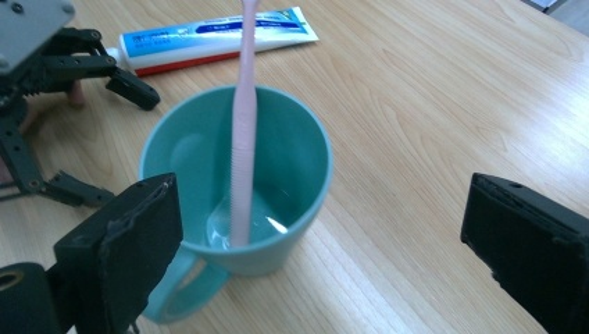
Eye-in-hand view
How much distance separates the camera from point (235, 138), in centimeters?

16.3 centimetres

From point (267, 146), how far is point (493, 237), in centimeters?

14.3 centimetres

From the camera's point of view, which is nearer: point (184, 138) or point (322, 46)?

point (184, 138)

